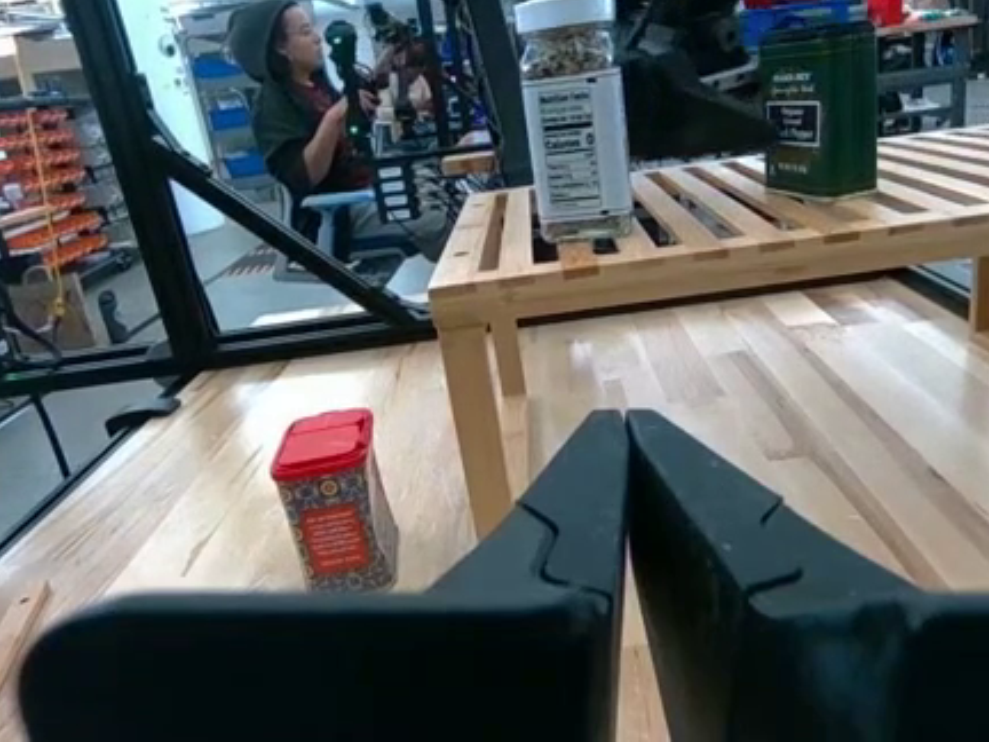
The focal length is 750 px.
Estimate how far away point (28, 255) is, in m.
3.30
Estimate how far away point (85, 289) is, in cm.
353.9
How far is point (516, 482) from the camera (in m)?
0.48
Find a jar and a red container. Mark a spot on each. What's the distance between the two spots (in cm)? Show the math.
Jar: at (564, 21), depth ~ 33.6 cm
Red container: at (323, 466), depth ~ 36.5 cm
Offset in the image plane ~ 23.7 cm
Depth offset = 36.5 - 33.6 = 2.9 cm
Distance = sqrt(offset in the image plane**2 + depth offset**2) = sqrt(23.7**2 + 2.9**2) = 23.9 cm
